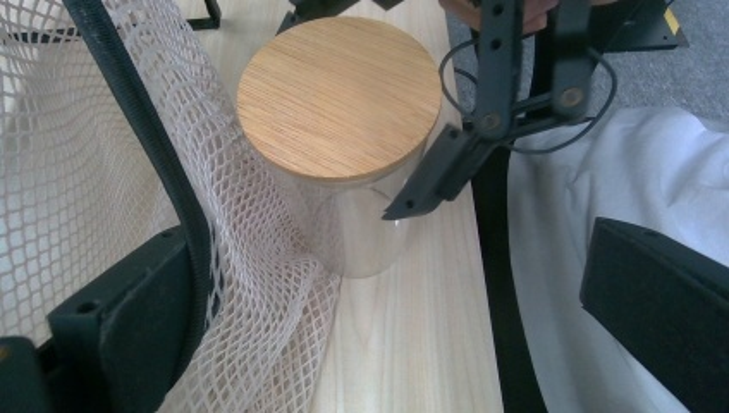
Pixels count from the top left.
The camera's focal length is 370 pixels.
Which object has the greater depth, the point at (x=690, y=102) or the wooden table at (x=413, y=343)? The point at (x=690, y=102) is the more distant one.
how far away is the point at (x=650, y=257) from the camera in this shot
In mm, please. The point at (x=650, y=257) sits about 72 mm away.
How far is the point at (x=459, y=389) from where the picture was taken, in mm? Roughly 200 mm.
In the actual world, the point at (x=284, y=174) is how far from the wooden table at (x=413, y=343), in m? Around 0.134 m, point to point.
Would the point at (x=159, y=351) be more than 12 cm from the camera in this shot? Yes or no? No.
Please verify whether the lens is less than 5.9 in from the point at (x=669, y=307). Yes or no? Yes.
